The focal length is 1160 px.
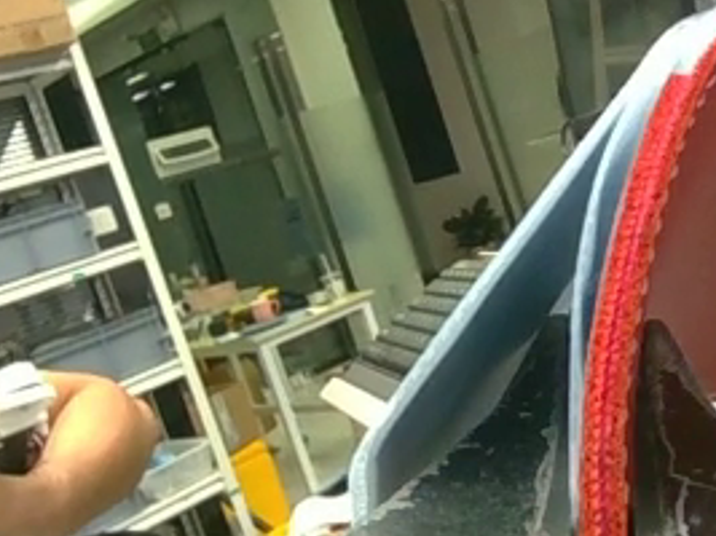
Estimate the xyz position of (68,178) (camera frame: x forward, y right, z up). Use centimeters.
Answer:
(353.7, -78.8, 26.1)

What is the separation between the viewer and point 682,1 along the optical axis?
61.1 cm

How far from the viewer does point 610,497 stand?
8.7 cm

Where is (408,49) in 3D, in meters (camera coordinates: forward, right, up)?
(5.040, 0.234, 0.944)

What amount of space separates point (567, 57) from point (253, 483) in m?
3.293

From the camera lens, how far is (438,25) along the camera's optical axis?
498.0 cm

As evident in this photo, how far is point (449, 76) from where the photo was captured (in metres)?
5.015

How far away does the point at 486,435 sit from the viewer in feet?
0.338

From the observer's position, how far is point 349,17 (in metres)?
5.082

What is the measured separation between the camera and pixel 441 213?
516.9 cm

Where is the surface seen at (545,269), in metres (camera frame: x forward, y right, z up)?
(0.124, 0.020, 0.000)

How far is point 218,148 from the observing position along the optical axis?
5.212m

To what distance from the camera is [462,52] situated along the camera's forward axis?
16.327 feet
